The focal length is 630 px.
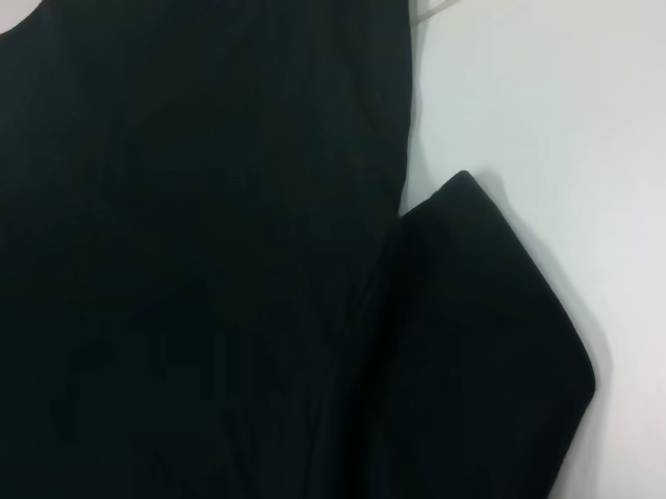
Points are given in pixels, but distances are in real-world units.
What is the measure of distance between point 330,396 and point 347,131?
5.51 inches

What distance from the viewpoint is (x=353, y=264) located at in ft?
0.92

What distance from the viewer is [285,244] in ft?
1.02

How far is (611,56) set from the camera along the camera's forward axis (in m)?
0.26

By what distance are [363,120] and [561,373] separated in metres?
0.17

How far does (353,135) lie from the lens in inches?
12.69

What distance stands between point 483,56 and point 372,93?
0.198 ft

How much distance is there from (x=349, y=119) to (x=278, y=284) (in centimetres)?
9.6

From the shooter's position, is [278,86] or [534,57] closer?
[534,57]

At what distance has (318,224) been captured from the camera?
1.003 ft

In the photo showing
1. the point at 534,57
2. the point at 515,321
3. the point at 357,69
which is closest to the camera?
the point at 515,321

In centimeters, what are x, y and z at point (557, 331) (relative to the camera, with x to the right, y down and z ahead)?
(7.8, 2.9, 22.7)

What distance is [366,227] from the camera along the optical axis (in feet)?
0.94

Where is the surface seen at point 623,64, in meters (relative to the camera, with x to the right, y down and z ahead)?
(0.113, -0.074, 0.253)

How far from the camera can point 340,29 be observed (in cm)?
36.0

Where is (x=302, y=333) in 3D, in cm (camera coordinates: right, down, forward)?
(-1.6, 3.6, 27.7)

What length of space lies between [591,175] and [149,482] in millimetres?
231

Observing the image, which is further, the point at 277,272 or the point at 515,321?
the point at 277,272

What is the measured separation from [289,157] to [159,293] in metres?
0.10

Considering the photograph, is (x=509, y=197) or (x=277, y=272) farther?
(x=277, y=272)

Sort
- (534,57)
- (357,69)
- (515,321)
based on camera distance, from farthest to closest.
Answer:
(357,69)
(534,57)
(515,321)

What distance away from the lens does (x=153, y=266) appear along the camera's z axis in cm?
35.7

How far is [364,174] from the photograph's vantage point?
12.06 inches
